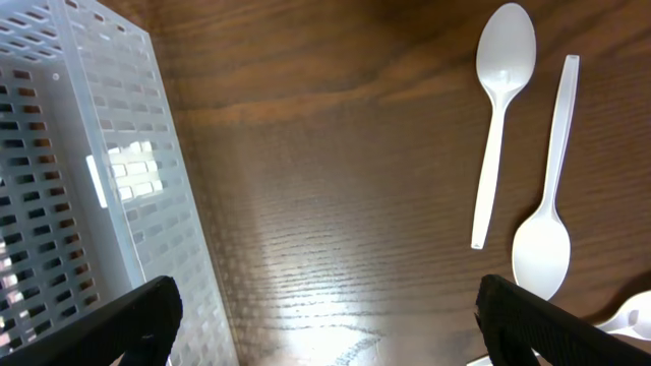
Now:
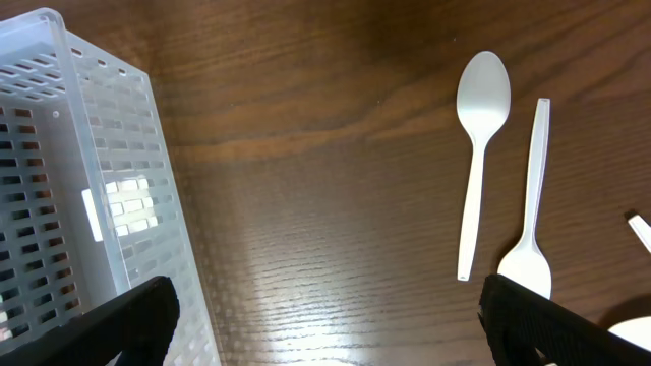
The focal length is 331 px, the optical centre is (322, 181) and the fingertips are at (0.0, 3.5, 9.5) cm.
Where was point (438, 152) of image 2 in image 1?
[455, 114]
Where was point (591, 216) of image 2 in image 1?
[617, 182]
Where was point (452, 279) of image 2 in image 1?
[465, 247]
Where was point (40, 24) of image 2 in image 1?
out of view
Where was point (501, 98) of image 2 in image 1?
[526, 55]
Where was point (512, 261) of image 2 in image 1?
[529, 229]
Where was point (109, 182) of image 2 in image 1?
[111, 144]
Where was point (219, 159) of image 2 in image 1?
[224, 122]
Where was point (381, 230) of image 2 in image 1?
[393, 196]
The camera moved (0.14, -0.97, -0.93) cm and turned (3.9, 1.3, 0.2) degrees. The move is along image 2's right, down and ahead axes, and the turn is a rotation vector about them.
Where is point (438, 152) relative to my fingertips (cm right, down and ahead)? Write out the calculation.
Same point in image 1: (455, 114)
Lens distortion: small
Corrected for the turn = (455, 114) rotated by (-3.9, -1.3, -0.2) degrees = (445, 137)
Parallax in y = 137 − 152 = -15 px
Pixels from centre = 137 − 181 = -44 px
Depth = (focal length × move down − pixels from centre × move ahead) / parallax = (331 × (-0.97) − (-44) × (-0.93)) / (-15) = (-321.07 − 40.92) / (-15) = -361.99 / (-15) = 24.1 cm
Right of the camera = (x − centre x) × depth / focal length = (438 − 322) × 24.1 / 331 = 8.4 cm
Down from the camera = (y − centre y) × depth / focal length = (152 − 181) × 24.1 / 331 = -2.1 cm
Offset = (right, down, depth) − fingertips = (8.4, -2.1, 24.1) − (0.0, 3.5, 9.5) = (8.4, -5.6, 14.6) cm
Between the fingers? no
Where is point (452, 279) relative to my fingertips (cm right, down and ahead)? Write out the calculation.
Same point in image 1: (465, 247)
Lens distortion: small
Corrected for the turn = (465, 247) rotated by (-3.9, -1.3, -0.2) degrees = (459, 270)
Parallax in y = 270 − 279 = -9 px, too small to triangulate
Estimated depth ≈ 25.1 cm
Right of the camera = (x − centre x) × depth / focal length = (452 − 322) × 25.1 / 331 = 9.9 cm
Down from the camera = (y − centre y) × depth / focal length = (279 − 181) × 25.1 / 331 = 7.4 cm
Offset = (right, down, depth) − fingertips = (9.9, 7.4, 25.1) − (0.0, 3.5, 9.5) = (9.9, 3.9, 15.6) cm
Between the fingers? no
